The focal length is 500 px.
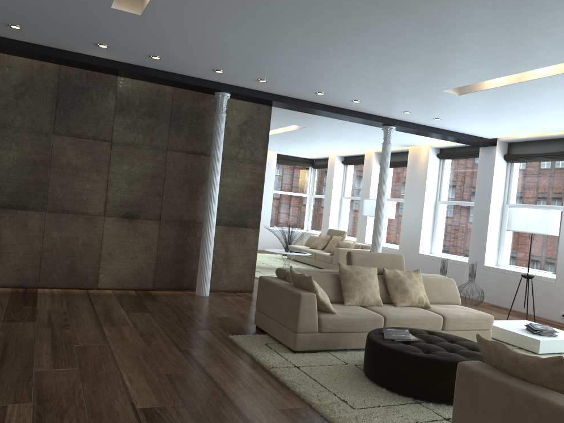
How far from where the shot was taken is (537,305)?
8.24 m

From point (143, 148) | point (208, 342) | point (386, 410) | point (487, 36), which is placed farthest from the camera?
point (143, 148)

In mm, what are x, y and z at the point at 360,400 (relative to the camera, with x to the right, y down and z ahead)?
(578, 1383, 3693)

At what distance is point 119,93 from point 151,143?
773 millimetres

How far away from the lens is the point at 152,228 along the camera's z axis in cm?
708

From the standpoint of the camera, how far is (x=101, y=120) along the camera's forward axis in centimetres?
672

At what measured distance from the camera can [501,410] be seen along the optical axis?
102 inches

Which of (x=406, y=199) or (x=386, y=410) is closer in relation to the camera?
(x=386, y=410)

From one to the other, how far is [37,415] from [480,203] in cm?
846

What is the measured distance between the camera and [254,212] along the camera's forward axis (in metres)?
7.74

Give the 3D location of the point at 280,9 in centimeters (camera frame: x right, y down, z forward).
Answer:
(-1, -167, 416)

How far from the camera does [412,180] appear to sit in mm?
11296

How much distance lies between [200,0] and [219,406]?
10.4ft

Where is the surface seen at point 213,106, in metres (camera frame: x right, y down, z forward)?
(-1.01, -1.53, 7.37)

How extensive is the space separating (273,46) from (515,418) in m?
4.00

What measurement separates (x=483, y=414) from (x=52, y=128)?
593 cm

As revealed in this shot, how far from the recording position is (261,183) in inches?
306

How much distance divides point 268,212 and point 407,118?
773 centimetres

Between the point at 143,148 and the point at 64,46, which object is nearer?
the point at 64,46

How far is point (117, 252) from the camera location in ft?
22.6

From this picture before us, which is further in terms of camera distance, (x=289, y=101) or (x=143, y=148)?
(x=289, y=101)

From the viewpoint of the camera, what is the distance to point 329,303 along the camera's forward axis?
486cm

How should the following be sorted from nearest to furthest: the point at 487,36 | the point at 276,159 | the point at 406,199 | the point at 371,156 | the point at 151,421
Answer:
1. the point at 151,421
2. the point at 487,36
3. the point at 406,199
4. the point at 371,156
5. the point at 276,159
